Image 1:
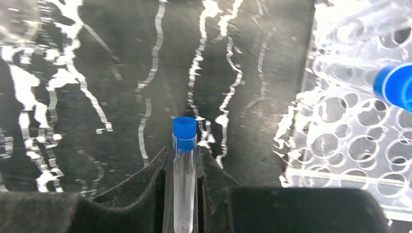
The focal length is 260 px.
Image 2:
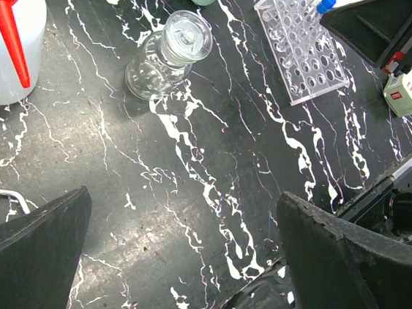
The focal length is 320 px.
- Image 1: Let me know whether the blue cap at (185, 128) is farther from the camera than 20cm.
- nope
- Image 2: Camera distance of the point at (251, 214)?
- 34.3cm
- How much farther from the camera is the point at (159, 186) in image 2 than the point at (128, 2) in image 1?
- 14.0cm
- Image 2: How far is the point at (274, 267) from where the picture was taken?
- 35.0cm
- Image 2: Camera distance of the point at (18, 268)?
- 8.4cm
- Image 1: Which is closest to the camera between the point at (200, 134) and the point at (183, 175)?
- the point at (183, 175)
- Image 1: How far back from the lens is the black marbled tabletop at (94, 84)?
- 17.0cm
